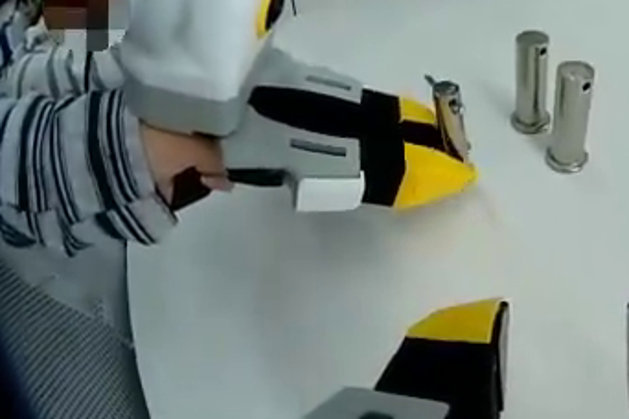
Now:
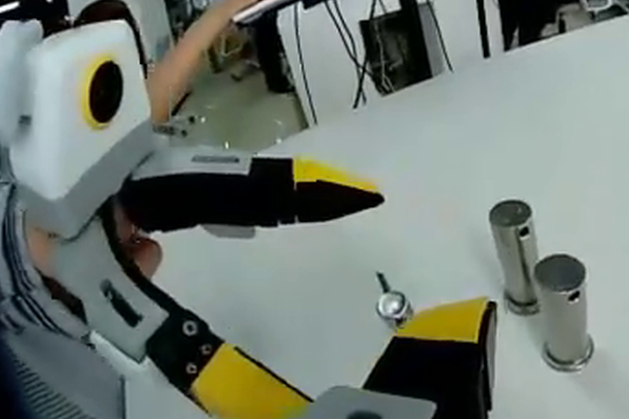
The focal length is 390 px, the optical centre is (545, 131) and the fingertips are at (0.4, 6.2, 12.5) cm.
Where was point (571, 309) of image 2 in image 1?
[577, 110]
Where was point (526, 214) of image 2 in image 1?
[544, 40]
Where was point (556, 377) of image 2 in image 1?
[556, 177]
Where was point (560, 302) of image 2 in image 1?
[571, 93]
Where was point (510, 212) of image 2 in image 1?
[531, 38]
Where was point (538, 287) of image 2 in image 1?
[549, 103]
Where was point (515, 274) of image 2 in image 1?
[528, 94]
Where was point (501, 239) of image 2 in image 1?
[521, 61]
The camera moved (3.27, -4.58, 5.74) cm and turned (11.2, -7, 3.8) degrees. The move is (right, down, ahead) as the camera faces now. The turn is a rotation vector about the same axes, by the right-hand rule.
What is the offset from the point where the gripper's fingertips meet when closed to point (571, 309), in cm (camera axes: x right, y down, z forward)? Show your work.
Match in image 1: (577, 110)
Lens distortion: too large to triangulate
Estimated depth ~ 13.8 cm
Right of the camera ~ 1.0 cm
Down from the camera ~ 6.8 cm
From the fingertips = (right, down, depth) - fingertips = (1.0, 6.8, 13.8) - (0.4, 6.2, 12.5) = (0.6, 0.6, 1.3) cm
Between the fingers? maybe
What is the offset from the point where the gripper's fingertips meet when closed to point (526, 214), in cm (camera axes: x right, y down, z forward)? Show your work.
Match in image 1: (544, 40)
Lens distortion: small
With the camera's turn undone = (544, 40) rotated by (-11.2, 7, -3.8) degrees = (588, 116)
Parallax in y = 116 - 214 = -98 px
Pixels from centre = 116 - 131 = -15 px
Depth = (focal length * move down - pixels from centre * move ahead) / parallax = (390 * (-4.58) - (-15) * 5.74) / (-98) = (-1786.2 - (-86.1)) / (-98) = -1700.1 / (-98) = 17.3 cm
Right of the camera = (x - centre x) * depth / focal length = (526 - 545) * 17.3 / 390 = -0.8 cm
Down from the camera = (y - centre y) * depth / focal length = (214 - 131) * 17.3 / 390 = 3.7 cm
From the fingertips = (right, down, depth) - fingertips = (-0.8, 3.7, 17.3) - (0.4, 6.2, 12.5) = (-1.2, -2.5, 4.8) cm
Between the fingers? no
